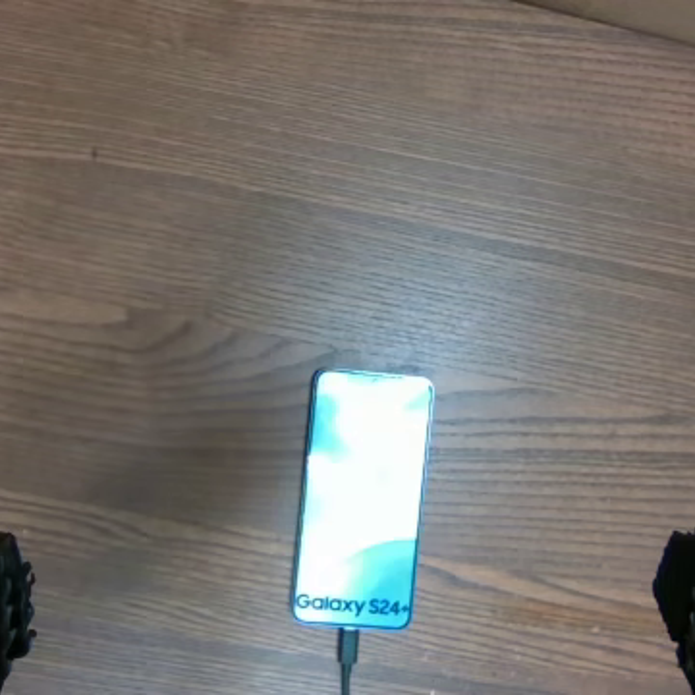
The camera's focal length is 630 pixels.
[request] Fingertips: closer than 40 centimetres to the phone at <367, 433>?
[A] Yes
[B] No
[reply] A
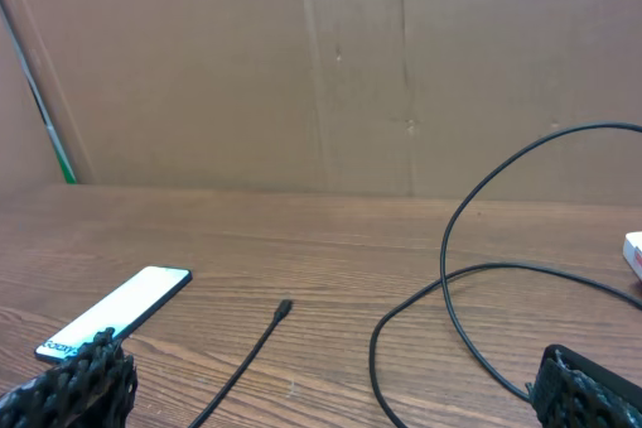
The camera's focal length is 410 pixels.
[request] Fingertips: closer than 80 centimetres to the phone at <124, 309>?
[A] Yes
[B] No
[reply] A
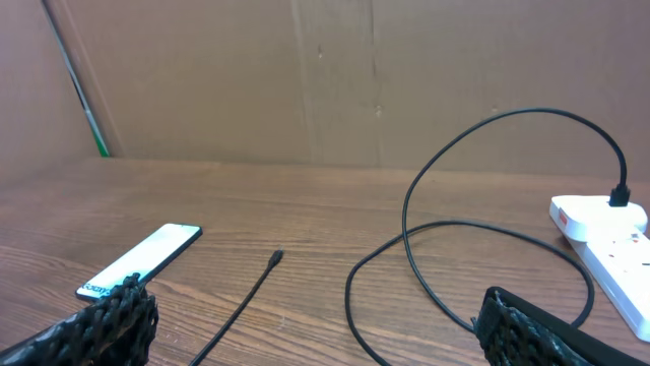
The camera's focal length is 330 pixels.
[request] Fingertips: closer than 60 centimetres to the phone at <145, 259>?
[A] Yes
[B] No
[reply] A
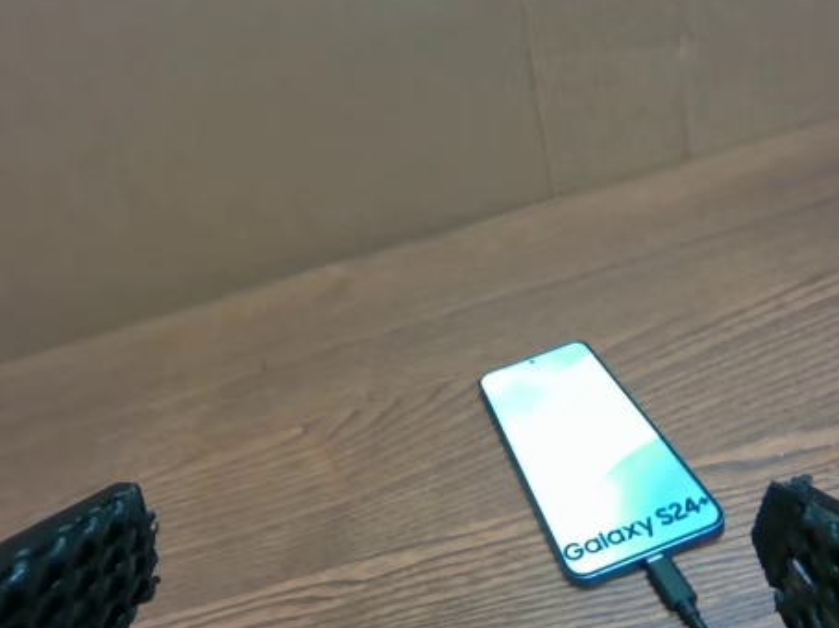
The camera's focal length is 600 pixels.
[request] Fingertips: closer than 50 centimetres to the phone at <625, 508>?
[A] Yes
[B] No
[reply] A
